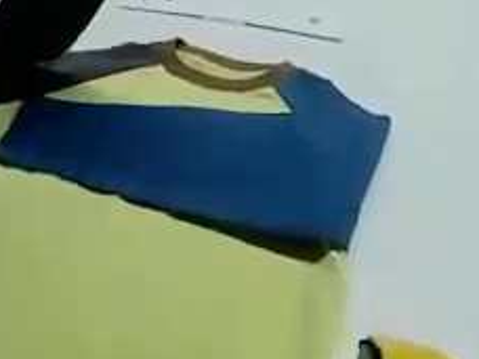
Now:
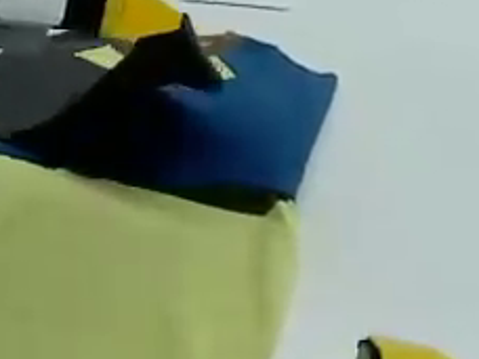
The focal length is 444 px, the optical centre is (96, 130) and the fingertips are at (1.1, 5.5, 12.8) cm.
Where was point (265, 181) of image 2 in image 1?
[319, 227]
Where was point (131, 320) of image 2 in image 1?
[173, 355]
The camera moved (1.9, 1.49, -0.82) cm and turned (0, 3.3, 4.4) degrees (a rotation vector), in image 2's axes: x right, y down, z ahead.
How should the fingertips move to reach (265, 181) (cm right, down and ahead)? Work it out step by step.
In image 1: (319, 227)
Lens distortion: too large to triangulate
Estimated depth: about 26.1 cm
Right of the camera: about 10.5 cm
Down from the camera: about 3.2 cm
From the fingertips = (right, down, depth) - fingertips = (10.5, 3.2, 26.1) - (1.1, 5.5, 12.8) = (9.4, -2.3, 13.3) cm
Would the fingertips close on that exact spot? no
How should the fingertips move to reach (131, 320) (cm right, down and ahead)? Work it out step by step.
In image 1: (173, 355)
Lens distortion: too large to triangulate
Estimated depth: about 21.7 cm
Right of the camera: about 1.8 cm
Down from the camera: about 9.9 cm
From the fingertips = (right, down, depth) - fingertips = (1.8, 9.9, 21.7) - (1.1, 5.5, 12.8) = (0.7, 4.4, 8.9) cm
Would the fingertips close on that exact spot? no
